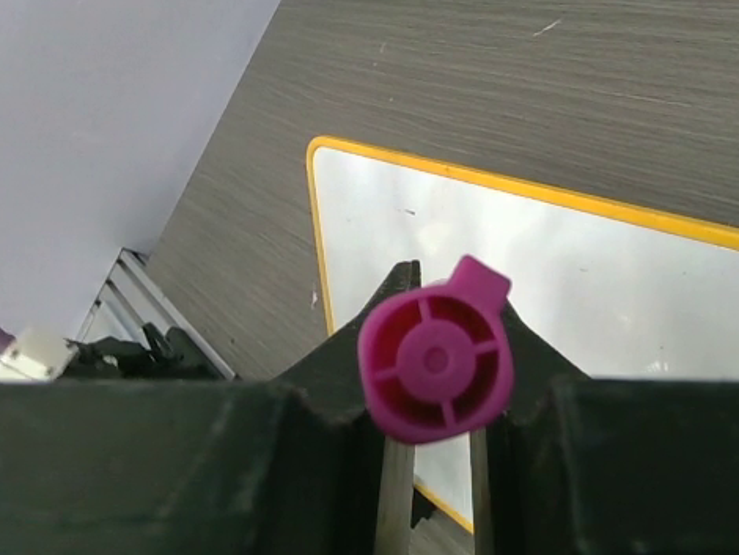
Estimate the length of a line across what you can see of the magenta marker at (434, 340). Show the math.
Physical size ≈ 1.6 cm
Edge pixels: (433, 284), (438, 438)
Size in the image = √((438 - 433)² + (438 - 284)²) = 154 px
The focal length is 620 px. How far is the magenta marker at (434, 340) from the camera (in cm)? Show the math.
Distance from the camera = focal length · physical size / size in the image = 620 · 1.6 / 154 = 6.4 cm
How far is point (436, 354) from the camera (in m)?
0.07
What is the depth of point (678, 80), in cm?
38.5
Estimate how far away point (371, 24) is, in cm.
61.3
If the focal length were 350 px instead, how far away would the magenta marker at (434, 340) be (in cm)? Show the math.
Distance from the camera = focal length · physical size / size in the image = 350 · 1.6 / 154 = 3.6 cm
